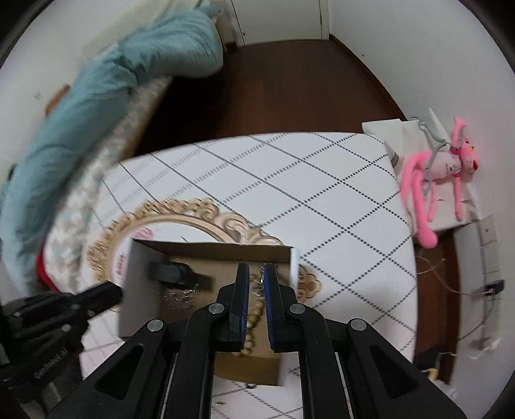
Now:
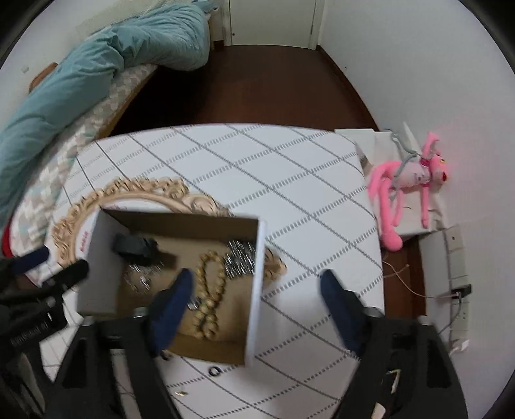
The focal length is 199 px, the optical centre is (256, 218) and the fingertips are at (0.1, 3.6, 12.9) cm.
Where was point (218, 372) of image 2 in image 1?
[254, 385]
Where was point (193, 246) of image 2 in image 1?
[228, 268]
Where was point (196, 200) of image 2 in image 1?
[228, 221]
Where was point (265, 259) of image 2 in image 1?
[299, 278]
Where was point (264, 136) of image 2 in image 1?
[291, 145]
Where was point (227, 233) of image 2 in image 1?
[261, 256]
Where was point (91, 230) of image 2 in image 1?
[127, 255]
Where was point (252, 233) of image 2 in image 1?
[285, 257]
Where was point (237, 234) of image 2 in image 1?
[271, 257]
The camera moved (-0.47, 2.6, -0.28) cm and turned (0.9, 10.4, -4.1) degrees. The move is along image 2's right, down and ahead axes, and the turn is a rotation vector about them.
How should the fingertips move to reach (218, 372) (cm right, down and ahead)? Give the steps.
Same point in image 1: (254, 385)
Lens distortion: too large to triangulate
Estimated depth ≈ 16.9 cm
Right of the camera ≈ -4.2 cm
Down from the camera ≈ 17.1 cm
Offset = (right, down, depth) - fingertips = (-4.2, 17.1, 16.9) - (0.1, 3.6, 12.9) = (-4.3, 13.5, 4.0) cm
Between the fingers? no
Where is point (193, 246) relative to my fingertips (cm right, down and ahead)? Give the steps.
Same point in image 1: (228, 268)
Lens distortion: small
Corrected for the turn = (228, 268) rotated by (-0.9, -10.4, 4.1) degrees = (186, 270)
Shift in y = 270 - 246 = 24 px
Pixels from centre = 270 - 218 = 52 px
Depth = (focal length · move down - pixels from centre · move ahead) / shift = (199 · 2.6 - 52 · (-0.28)) / 24 = (517.4 - (-14.56)) / 24 = 531.96 / 24 = 22.2 cm
Right of the camera ≈ -7.3 cm
Down from the camera ≈ 3.3 cm
Offset = (right, down, depth) - fingertips = (-7.3, 3.3, 22.2) - (0.1, 3.6, 12.9) = (-7.4, -0.3, 9.3) cm
Between the fingers? no
